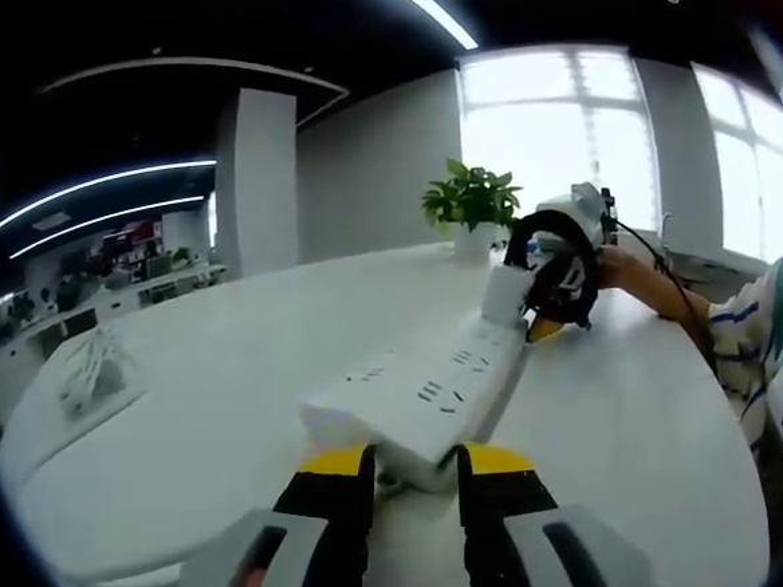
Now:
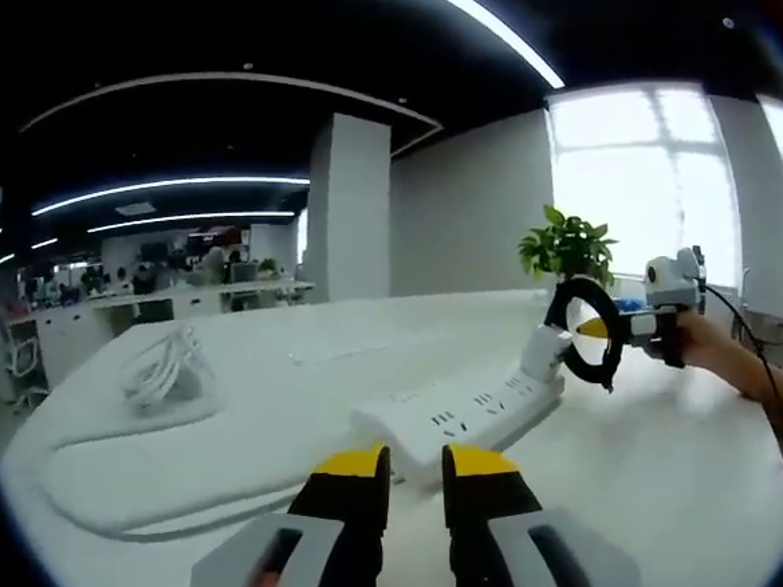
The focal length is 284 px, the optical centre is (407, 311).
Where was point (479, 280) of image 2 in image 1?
[391, 240]
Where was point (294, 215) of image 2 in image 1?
[203, 198]
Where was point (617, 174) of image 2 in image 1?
[528, 129]
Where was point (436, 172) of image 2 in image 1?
[342, 137]
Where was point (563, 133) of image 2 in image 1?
[474, 91]
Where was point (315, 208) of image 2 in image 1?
[224, 189]
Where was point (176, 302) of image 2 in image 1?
[98, 310]
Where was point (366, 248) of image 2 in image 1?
[276, 222]
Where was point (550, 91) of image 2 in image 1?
[462, 52]
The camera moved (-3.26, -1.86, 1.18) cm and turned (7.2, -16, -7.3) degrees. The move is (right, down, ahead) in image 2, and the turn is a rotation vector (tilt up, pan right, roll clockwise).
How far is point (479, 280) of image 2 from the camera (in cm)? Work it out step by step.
In image 1: (391, 240)
Lens distortion: small
With the camera's turn undone = (391, 240) rotated by (-7.2, 16, 7.3) degrees = (478, 279)
Disparity in x = 478 - 479 = -1 px, too small to triangulate
Depth ≈ 280.5 cm
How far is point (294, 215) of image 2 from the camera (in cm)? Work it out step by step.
In image 1: (203, 198)
Lens distortion: too large to triangulate
Depth ≈ 481.7 cm
